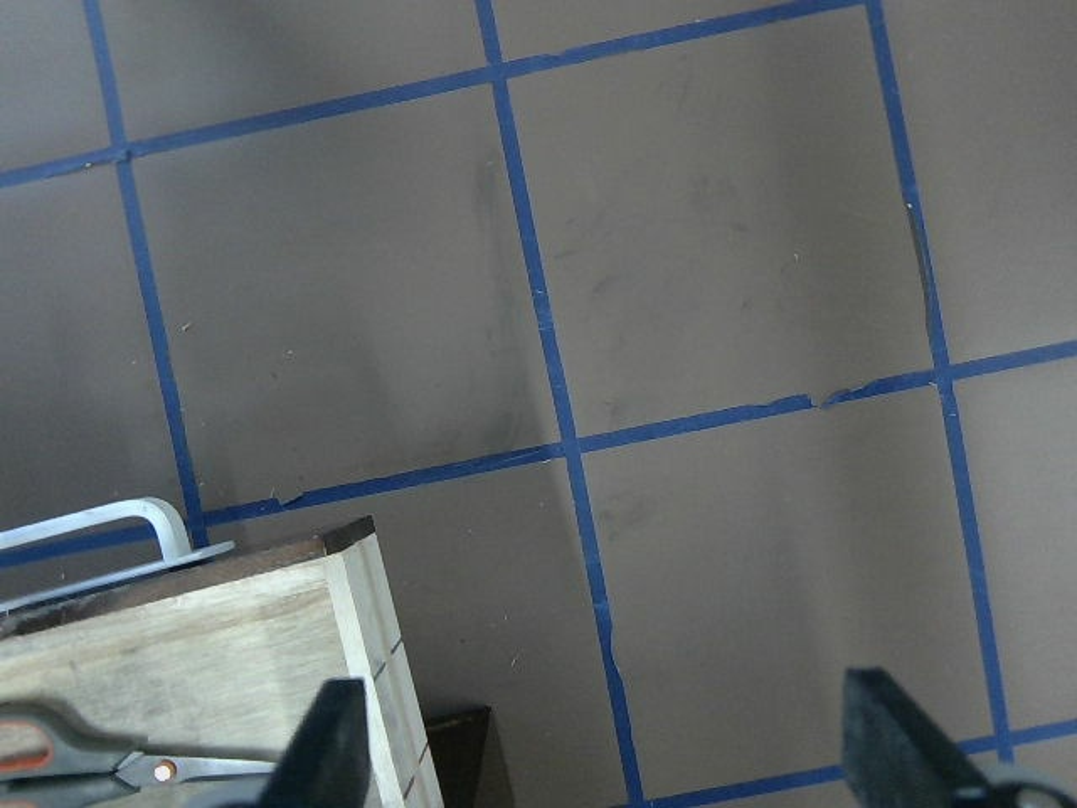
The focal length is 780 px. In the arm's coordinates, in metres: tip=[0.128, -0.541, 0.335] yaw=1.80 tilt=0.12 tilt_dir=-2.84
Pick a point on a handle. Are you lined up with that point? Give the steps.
Handle: at (69, 753)
Where the gripper would land: (571, 508)
Gap right in the picture ≈ -0.244 m
Gap up in the picture ≈ -0.097 m
Picture right, in the arm's axes = (cos(yaw), sin(yaw)) = (cos(1.80), sin(1.80)) = (-0.227, 0.974)
Picture up, in the arm's axes = (-sin(yaw), cos(yaw)) = (-0.974, -0.227)
Move = gap right × picture right + gap up × picture up = -0.244 × (-0.227, 0.974) + (-0.097) × (-0.974, -0.227) = (0.150, -0.216) m
Target = tip + move = (0.128, -0.541) + (0.150, -0.216) = (0.278, -0.757) m
Length of the move = √(0.150² + (-0.216)²) = 0.263 m
Lined up (within 0.02 m)? 0.263 ≥ 0.02, so no
